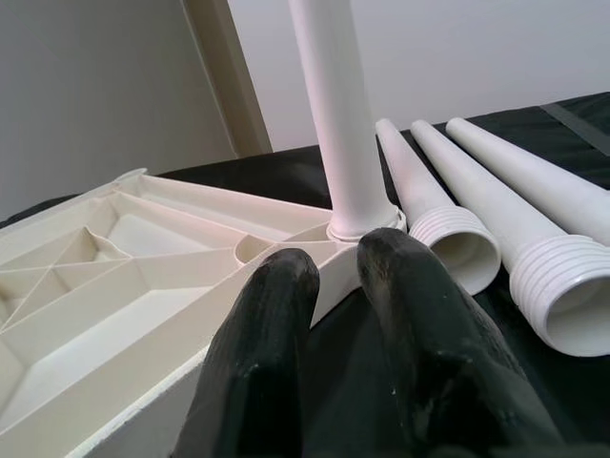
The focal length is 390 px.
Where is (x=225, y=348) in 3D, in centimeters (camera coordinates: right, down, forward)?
(-1.4, 2.1, 6.5)

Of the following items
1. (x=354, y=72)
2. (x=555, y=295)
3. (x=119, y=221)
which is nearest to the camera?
(x=555, y=295)

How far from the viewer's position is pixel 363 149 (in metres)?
0.204

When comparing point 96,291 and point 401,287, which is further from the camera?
point 96,291

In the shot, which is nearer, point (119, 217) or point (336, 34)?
point (336, 34)

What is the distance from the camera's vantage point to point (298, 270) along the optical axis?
82mm

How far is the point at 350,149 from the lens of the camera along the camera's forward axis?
0.202 metres

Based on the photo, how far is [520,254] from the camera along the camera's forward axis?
0.567ft

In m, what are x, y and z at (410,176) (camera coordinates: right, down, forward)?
(0.079, -0.035, 0.295)

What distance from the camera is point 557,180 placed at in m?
0.232

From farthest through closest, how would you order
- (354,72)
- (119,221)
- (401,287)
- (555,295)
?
(119,221) → (354,72) → (555,295) → (401,287)

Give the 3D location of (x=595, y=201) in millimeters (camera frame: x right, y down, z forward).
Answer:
(148, -11, 198)

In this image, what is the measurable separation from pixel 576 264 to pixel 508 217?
2.77 inches

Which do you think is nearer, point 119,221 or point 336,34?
point 336,34

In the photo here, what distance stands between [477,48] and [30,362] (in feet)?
1.861

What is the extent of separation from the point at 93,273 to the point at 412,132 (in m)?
0.395

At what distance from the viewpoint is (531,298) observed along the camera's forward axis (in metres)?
0.150

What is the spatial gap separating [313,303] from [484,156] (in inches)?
11.61

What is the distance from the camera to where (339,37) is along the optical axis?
0.603 ft

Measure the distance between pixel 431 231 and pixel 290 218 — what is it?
103 millimetres

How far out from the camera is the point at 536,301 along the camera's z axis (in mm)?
146

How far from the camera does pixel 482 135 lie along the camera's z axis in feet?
1.184
